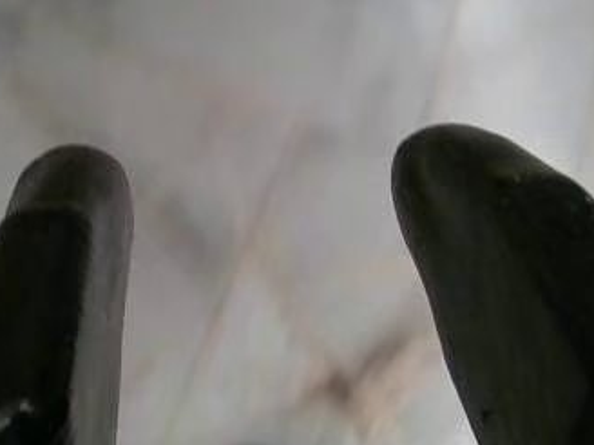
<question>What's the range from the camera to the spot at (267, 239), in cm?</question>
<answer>It's 68.2 centimeters away.</answer>
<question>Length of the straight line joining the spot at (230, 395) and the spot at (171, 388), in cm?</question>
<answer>They're about 5.4 centimeters apart.</answer>
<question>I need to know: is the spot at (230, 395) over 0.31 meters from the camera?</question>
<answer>Yes</answer>
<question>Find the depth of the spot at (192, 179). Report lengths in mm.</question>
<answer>The camera is 697 millimeters from the spot at (192, 179).</answer>
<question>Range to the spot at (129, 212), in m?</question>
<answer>Somewhere near 0.095 meters.</answer>
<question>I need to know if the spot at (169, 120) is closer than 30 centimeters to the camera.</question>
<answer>No</answer>
